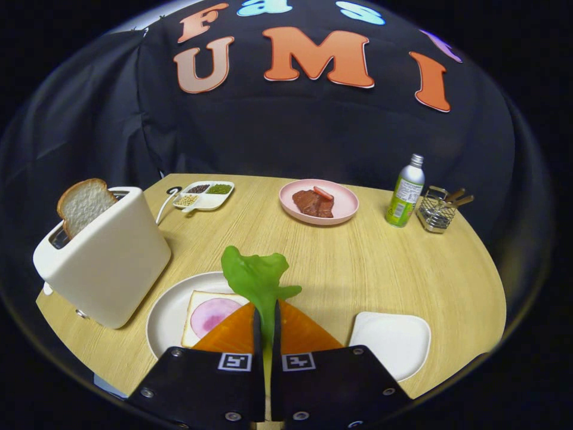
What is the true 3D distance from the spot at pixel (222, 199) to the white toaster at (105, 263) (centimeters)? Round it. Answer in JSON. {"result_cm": 37}
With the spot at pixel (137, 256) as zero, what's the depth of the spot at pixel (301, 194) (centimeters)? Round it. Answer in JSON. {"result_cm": 30}
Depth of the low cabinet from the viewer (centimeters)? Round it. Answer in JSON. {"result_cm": null}
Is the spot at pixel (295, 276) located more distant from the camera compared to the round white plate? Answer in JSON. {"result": true}
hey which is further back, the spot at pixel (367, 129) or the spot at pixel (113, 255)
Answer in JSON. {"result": "spot at pixel (367, 129)"}
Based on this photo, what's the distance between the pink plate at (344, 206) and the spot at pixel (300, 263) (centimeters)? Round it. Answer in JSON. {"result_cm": 25}
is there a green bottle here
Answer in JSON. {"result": true}
